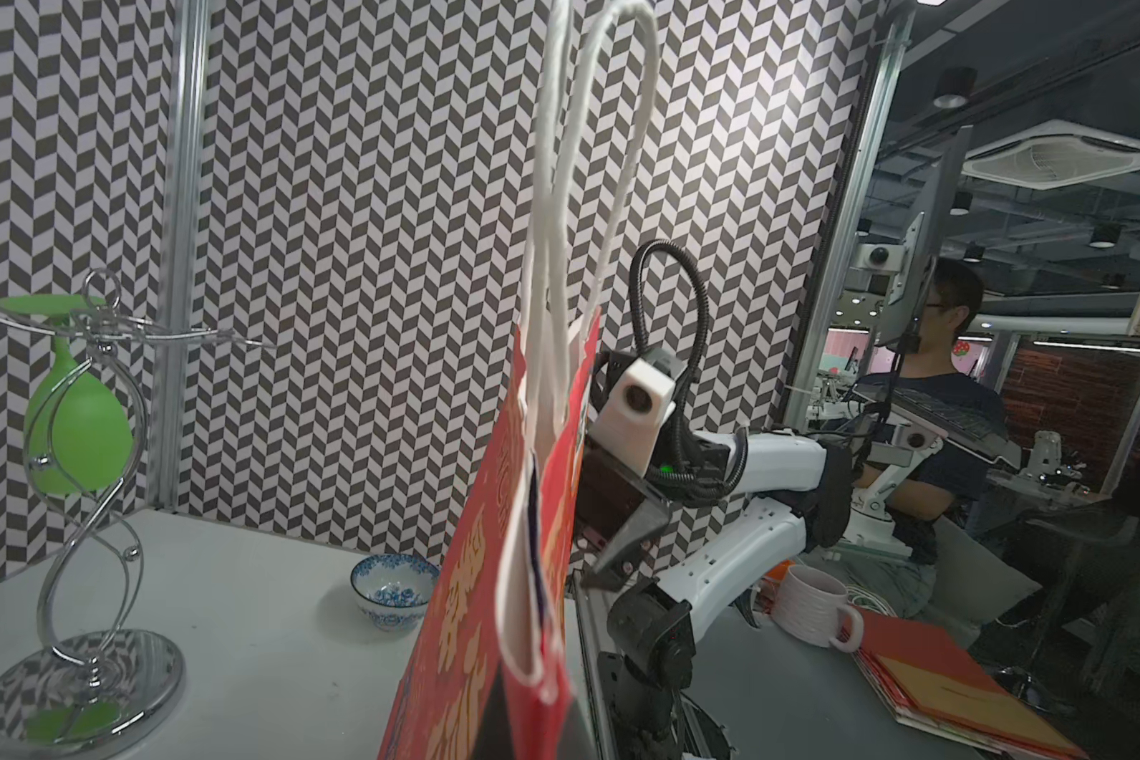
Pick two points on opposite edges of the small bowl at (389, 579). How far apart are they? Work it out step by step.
Actual size ≈ 9.8 cm
Edges: (394, 554), (394, 630)
Size in pixels = 630 - 554 = 76 px
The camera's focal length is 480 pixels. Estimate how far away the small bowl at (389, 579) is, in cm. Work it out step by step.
Distance from the camera = focal length · actual size / size in pixels = 480 · 9.8 / 76 = 61.9 cm
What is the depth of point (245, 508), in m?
0.840
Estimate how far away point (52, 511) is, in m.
0.638
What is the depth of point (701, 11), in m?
0.715
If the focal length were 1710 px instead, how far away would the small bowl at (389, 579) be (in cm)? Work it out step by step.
Distance from the camera = focal length · actual size / size in pixels = 1710 · 9.8 / 76 = 220.5 cm
